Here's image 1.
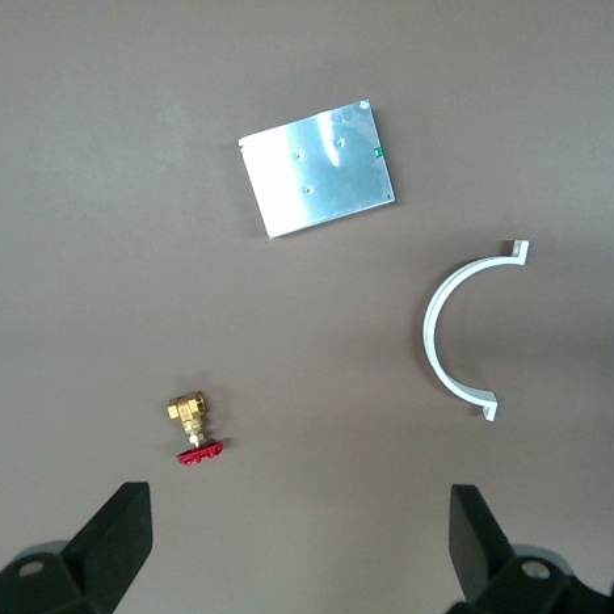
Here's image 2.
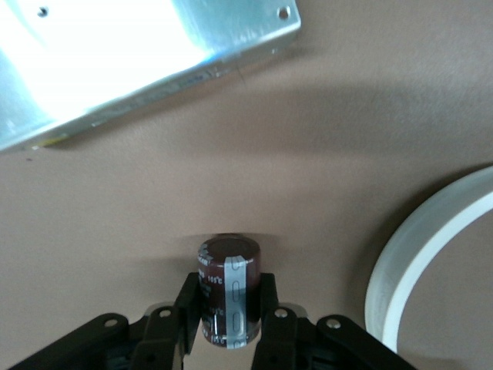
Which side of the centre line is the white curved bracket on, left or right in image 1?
right

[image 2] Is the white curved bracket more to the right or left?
right

